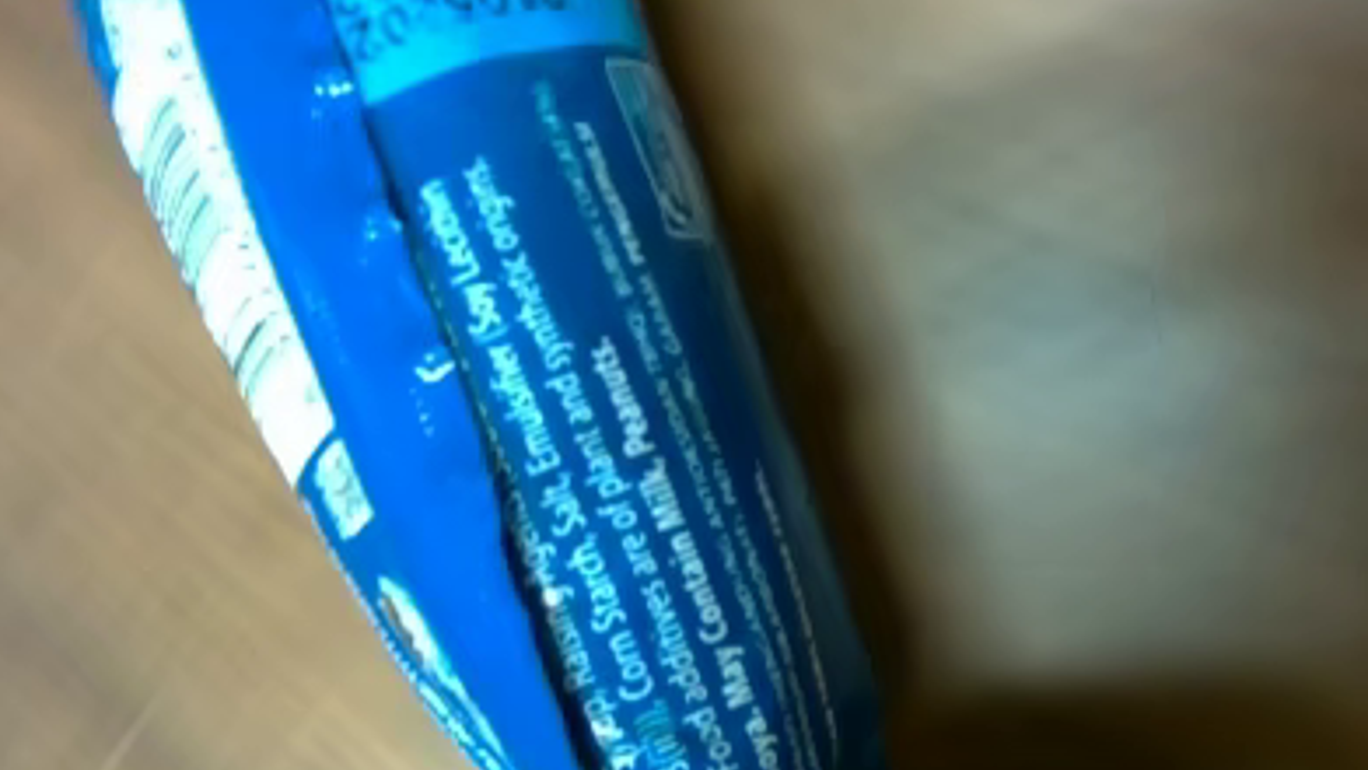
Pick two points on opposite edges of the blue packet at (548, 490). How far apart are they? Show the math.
Real size ~ 3.5 cm
Edge pixels: (345, 566), (775, 407)
Size in the image = sqrt((775 - 345)**2 + (566 - 407)**2) = 458 px
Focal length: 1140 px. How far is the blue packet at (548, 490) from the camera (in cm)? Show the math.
Depth = focal length * real size / size in the image = 1140 * 3.5 / 458 = 8.7 cm
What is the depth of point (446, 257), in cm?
7.9
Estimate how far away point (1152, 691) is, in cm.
9.9
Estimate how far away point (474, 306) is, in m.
0.08
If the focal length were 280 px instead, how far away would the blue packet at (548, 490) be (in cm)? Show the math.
Depth = focal length * real size / size in the image = 280 * 3.5 / 458 = 2.1 cm
